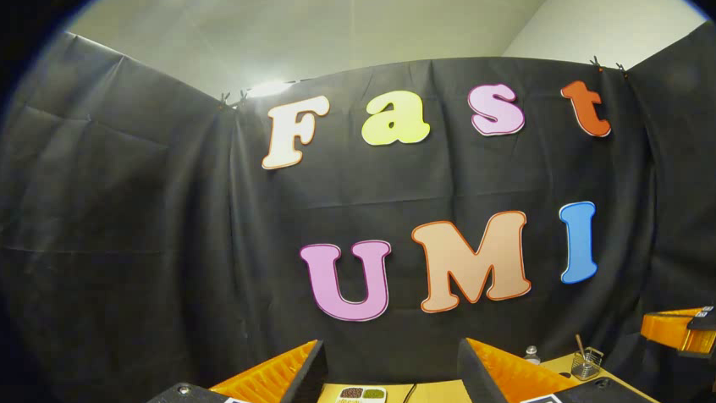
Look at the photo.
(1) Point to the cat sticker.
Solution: This image doesn't seem to have a cat sticker in it.
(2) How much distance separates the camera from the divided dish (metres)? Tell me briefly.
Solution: The distance between the lens and the divided dish is 0.652 m.
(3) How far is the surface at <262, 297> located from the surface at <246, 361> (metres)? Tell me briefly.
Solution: Going straight from the surface at <262, 297> to the surface at <246, 361> covers 0.319 m.
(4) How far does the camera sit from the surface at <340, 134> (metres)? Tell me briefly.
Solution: Relative to the camera, the surface at <340, 134> sits at a depth of 0.903 m.
